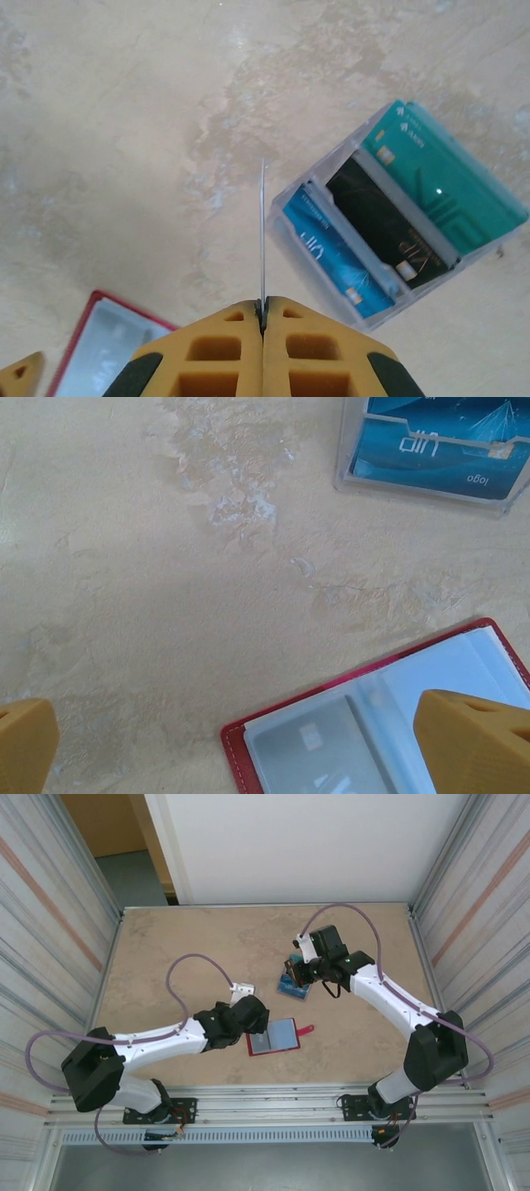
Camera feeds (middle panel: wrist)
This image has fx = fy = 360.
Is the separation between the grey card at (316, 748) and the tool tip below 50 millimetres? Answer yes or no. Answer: No
